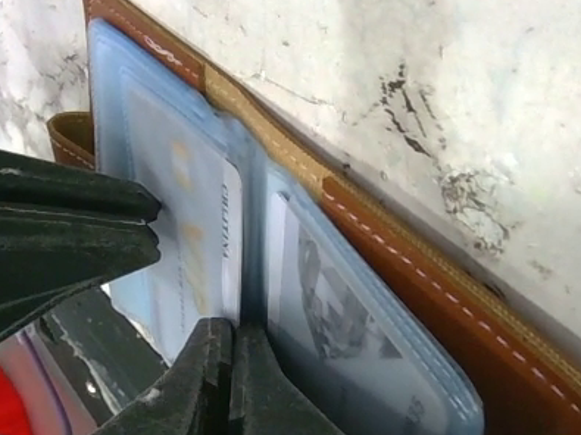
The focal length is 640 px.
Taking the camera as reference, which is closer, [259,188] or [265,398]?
[265,398]

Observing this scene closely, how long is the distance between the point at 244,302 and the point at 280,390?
0.047 meters

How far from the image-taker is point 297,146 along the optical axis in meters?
0.113

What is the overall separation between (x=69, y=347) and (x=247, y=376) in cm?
27.3

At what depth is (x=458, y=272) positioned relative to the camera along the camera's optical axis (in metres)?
0.093

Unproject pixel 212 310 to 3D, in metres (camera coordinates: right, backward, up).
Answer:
(-0.019, -0.156, -0.023)

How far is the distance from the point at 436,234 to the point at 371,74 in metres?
0.026

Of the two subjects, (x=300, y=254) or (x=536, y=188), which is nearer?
(x=536, y=188)

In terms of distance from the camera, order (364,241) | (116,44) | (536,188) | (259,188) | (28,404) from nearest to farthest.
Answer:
(536,188)
(364,241)
(259,188)
(116,44)
(28,404)

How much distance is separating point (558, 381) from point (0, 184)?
12.1 cm

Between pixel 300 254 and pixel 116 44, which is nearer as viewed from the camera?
pixel 300 254

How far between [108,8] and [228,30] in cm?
5.3

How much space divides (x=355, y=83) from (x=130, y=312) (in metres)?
0.133

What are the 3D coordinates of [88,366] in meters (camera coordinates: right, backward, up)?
(-0.106, -0.326, -0.078)

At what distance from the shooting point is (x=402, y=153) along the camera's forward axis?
96 millimetres

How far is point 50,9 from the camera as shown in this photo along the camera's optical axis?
202 millimetres

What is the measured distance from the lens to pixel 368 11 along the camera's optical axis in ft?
0.304

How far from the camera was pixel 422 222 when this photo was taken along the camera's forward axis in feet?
0.320

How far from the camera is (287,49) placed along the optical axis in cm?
11.0

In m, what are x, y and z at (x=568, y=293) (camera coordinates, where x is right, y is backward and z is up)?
(0.034, -0.080, -0.009)

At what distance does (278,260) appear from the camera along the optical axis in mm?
127

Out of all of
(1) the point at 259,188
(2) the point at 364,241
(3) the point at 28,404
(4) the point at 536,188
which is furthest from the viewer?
(3) the point at 28,404

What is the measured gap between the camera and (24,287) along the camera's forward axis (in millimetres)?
153
